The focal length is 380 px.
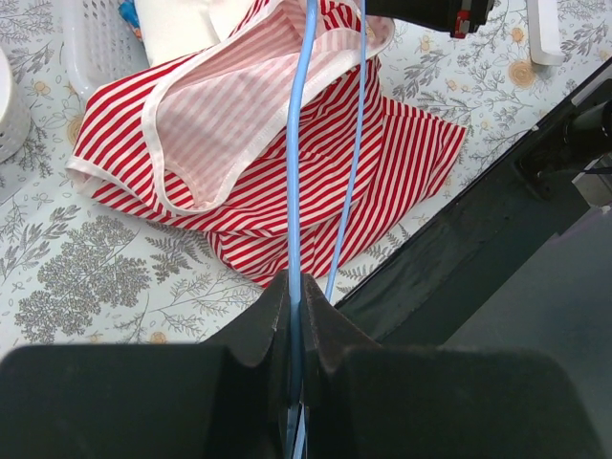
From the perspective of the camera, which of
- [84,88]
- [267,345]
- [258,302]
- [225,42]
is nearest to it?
[267,345]

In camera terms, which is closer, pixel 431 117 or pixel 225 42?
pixel 225 42

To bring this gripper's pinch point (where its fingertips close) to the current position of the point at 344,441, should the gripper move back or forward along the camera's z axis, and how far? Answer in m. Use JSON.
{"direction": "back", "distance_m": 0.116}

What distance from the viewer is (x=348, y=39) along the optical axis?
311 millimetres

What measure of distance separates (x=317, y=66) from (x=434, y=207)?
0.255m

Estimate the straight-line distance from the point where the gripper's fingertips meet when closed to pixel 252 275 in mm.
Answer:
265

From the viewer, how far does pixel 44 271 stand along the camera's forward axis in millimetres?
402

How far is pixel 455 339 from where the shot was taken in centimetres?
46.2

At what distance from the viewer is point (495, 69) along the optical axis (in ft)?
1.650

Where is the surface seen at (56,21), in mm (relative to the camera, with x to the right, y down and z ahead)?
(-278, -243, 426)

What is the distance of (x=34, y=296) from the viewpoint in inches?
15.70

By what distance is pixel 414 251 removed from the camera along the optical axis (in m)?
0.464

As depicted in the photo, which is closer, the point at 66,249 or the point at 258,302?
the point at 258,302

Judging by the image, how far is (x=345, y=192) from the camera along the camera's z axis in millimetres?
391

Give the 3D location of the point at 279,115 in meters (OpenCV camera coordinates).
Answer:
(-0.016, -0.098, 0.313)

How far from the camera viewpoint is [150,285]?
0.416 m

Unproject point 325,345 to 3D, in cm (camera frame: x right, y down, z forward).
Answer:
(0.5, 2.3, 7.6)

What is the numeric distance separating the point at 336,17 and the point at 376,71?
0.218ft

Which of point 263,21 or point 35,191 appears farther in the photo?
point 35,191

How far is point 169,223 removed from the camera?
14.85 inches

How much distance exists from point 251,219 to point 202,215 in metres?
0.049

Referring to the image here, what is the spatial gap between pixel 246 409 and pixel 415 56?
0.533 metres

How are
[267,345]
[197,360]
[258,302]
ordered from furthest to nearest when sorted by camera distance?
1. [258,302]
2. [267,345]
3. [197,360]

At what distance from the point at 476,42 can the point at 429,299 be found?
35.2 centimetres

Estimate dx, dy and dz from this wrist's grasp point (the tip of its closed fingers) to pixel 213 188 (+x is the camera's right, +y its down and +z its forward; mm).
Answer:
(-79, -60, 206)

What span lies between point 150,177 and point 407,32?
0.379m

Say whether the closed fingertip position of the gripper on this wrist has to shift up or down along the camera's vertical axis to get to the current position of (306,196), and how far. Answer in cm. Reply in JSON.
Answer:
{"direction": "up", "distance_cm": 5.5}
